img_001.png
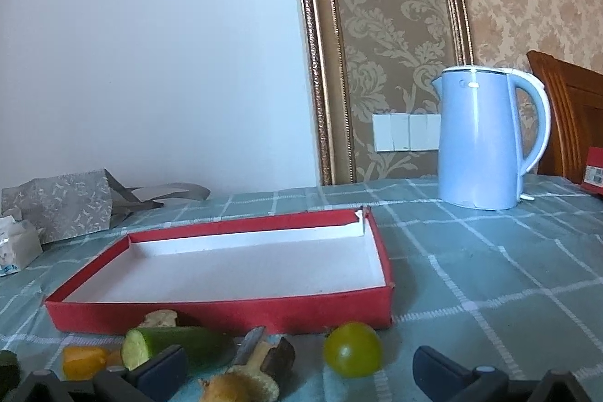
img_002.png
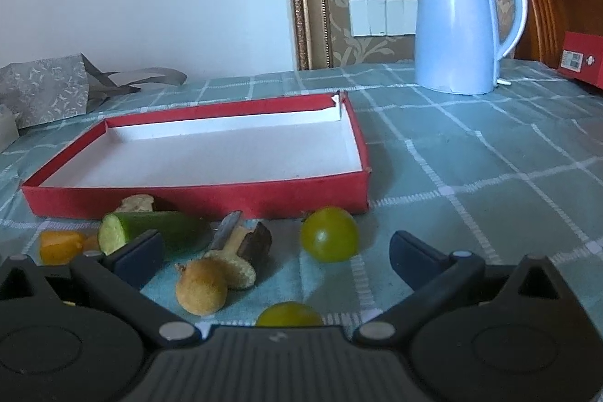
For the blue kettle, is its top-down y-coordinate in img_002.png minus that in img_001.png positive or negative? negative
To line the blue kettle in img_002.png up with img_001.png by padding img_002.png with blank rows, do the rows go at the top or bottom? top
